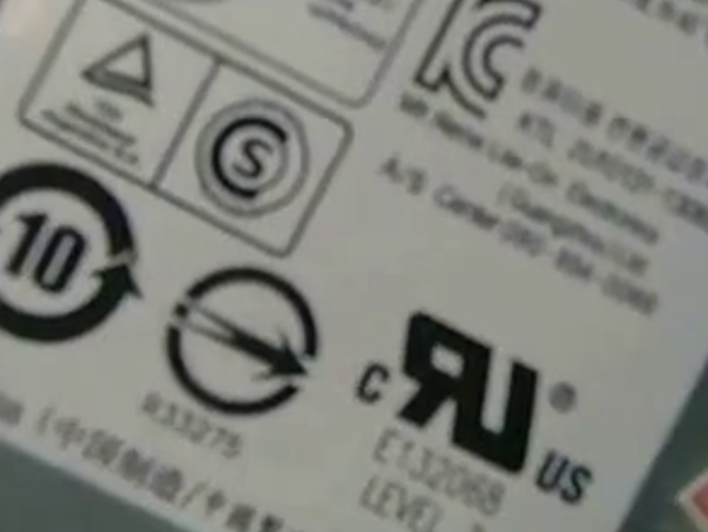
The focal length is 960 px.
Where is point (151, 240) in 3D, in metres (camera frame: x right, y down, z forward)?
(-0.008, -0.001, 0.038)

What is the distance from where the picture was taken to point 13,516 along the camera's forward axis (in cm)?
3.9

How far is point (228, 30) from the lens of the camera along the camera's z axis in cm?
3.7

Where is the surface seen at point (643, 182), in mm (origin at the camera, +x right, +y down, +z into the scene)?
(12, -3, 37)

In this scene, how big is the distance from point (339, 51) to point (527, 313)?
1.3 centimetres

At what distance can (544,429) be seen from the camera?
0.125 feet

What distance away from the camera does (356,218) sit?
0.038 metres

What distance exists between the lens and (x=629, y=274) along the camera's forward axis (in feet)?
0.123

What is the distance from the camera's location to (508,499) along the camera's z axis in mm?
38

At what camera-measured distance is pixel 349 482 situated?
0.039 meters

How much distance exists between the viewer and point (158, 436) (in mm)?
39

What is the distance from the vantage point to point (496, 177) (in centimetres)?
3.7

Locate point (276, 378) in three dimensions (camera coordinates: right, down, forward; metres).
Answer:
(-0.003, 0.004, 0.038)
